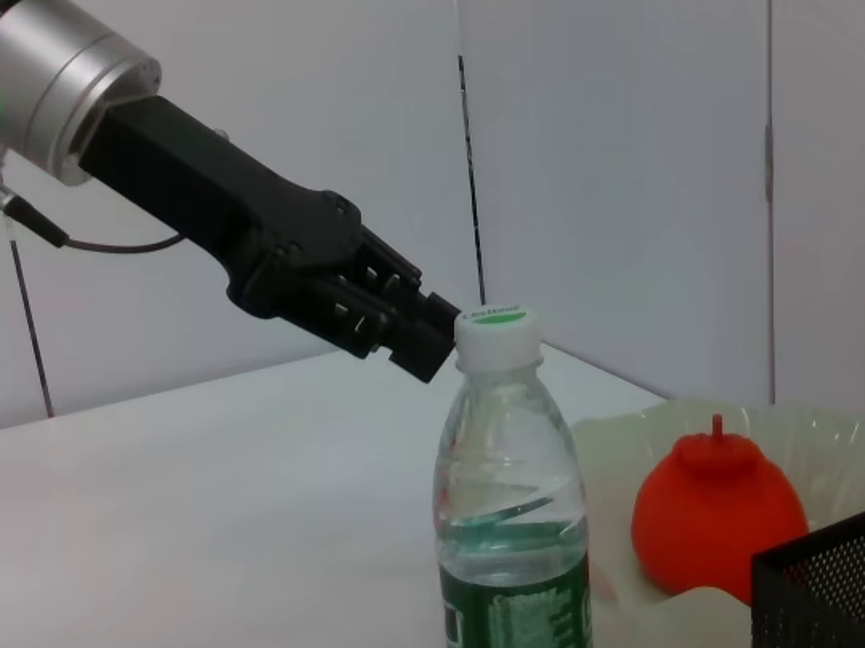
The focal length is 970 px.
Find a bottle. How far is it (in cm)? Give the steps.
Position in the image: (511, 518)
Edges: (433, 491), (580, 483)
Apparent size = √((580 − 433)² + (491 − 483)²) = 147 px
True size ≈ 5.6 cm
Distance = focal length × true size / apparent size = 970 × 5.6 / 147 = 37.0 cm
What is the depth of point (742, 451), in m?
0.480
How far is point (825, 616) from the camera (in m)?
0.285
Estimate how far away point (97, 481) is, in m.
0.674
